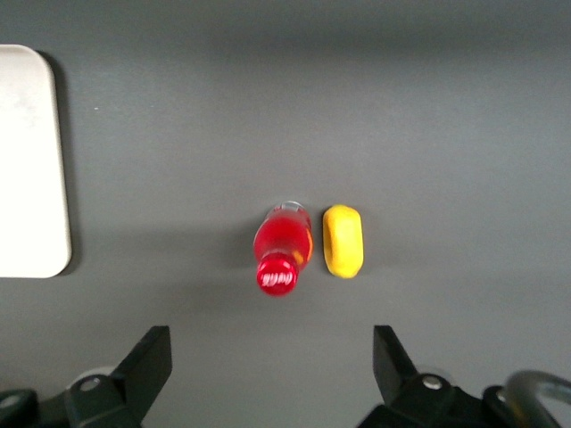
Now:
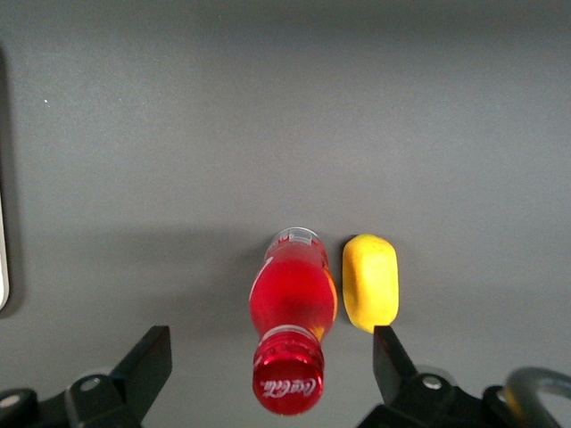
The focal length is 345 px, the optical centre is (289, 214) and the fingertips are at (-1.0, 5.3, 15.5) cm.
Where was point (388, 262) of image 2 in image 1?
[354, 224]
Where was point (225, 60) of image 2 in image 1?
[231, 75]
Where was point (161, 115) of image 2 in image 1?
[184, 117]
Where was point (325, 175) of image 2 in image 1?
[308, 161]
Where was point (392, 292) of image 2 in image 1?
[357, 247]
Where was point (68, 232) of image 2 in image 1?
[114, 208]
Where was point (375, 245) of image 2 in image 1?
[344, 212]
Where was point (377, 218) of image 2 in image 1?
[349, 193]
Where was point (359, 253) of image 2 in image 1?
[332, 218]
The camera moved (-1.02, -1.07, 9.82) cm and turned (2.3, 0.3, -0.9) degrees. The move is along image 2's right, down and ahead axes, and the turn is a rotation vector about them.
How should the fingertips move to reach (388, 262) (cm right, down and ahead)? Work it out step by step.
Match in image 1: (354, 224)
Lens distortion: small
With the camera's turn undone = (354, 224) rotated by (-2.3, -0.3, 0.9) degrees = (352, 239)
Shift in x = 352 − 388 = -36 px
Pixels from centre = 352 − 289 = 63 px
Depth = (focal length × move right − pixels from centre × move ahead) ÷ shift = (345 × (-1.02) − 63 × 9.82) ÷ (-36) = (-351.9 − 618.66) ÷ (-36) = -970.56 ÷ (-36) = 27.0 cm
Right of the camera = (x − centre x) × depth ÷ focal length = (388 − 289) × 27.0 ÷ 345 = 7.7 cm
Down from the camera = (y − centre y) × depth ÷ focal length = (262 − 214) × 27.0 ÷ 345 = 3.8 cm
Offset = (right, down, depth) − fingertips = (7.7, 3.8, 27.0) − (-1.0, 5.3, 15.5) = (8.7, -1.5, 11.5) cm
Between the fingers? no
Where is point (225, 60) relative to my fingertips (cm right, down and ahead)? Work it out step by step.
Match in image 1: (231, 75)
Lens distortion: small
With the camera's turn undone = (231, 75) rotated by (-2.3, -0.3, 0.9) degrees = (232, 90)
Shift in y = 90 − 60 = 30 px
Pixels from centre = 90 − 214 = -124 px
Depth = (focal length × move down − pixels from centre × move ahead) ÷ shift = (345 × (-1.07) − (-124) × 9.82) ÷ 30 = (-369.15 − (-1217.68)) ÷ 30 = 848.53 ÷ 30 = 28.3 cm
Right of the camera ≈ -5.4 cm
Down from the camera ≈ -12.8 cm
Offset = (right, down, depth) − fingertips = (-5.4, -12.8, 28.3) − (-1.0, 5.3, 15.5) = (-4.4, -18.1, 12.8) cm
Between the fingers? no
